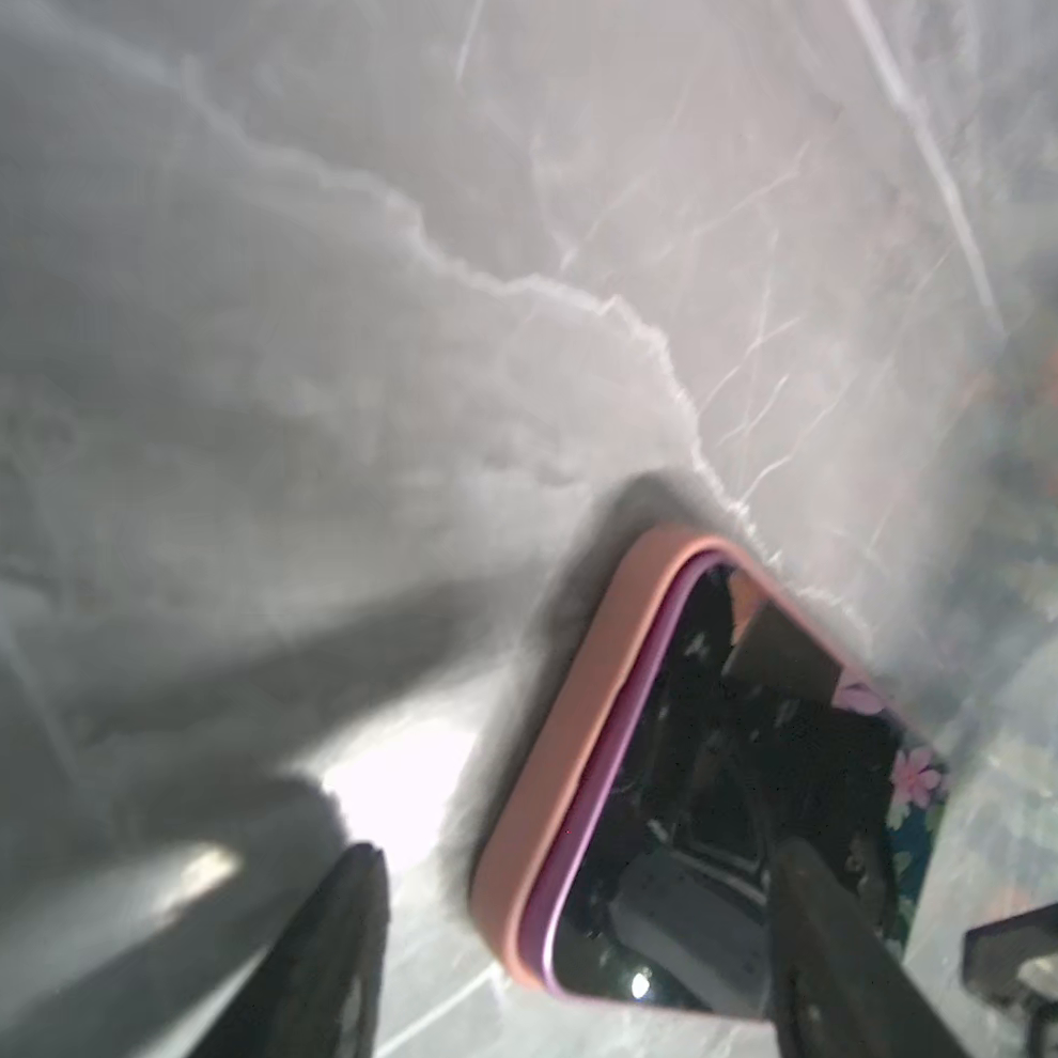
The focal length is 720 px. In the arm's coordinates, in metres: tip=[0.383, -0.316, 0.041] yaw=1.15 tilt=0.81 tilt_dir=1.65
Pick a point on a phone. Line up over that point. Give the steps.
Phone: at (721, 742)
Spot straight below the gripper: (491, 826)
Offset right in the picture ≈ 0.042 m
Offset up in the picture ≈ 0.002 m
Picture right, in the arm's axes = (cos(yaw), sin(yaw)) = (cos(1.15), sin(1.15)) = (0.408, 0.913)
Picture up, in the arm's axes = (-sin(yaw), cos(yaw)) = (-0.913, 0.408)
Move = offset right × picture right + offset up × picture up = 0.042 × (0.408, 0.913) + 0.002 × (-0.913, 0.408) = (0.015, 0.039) m
Goal = tip + move = (0.383, -0.316) + (0.015, 0.039) = (0.398, -0.277) m
Distance to move = √(0.015² + 0.039²) = 0.042 m
Lined up already (within 0.02 m)? 0.042 ≥ 0.02, so no
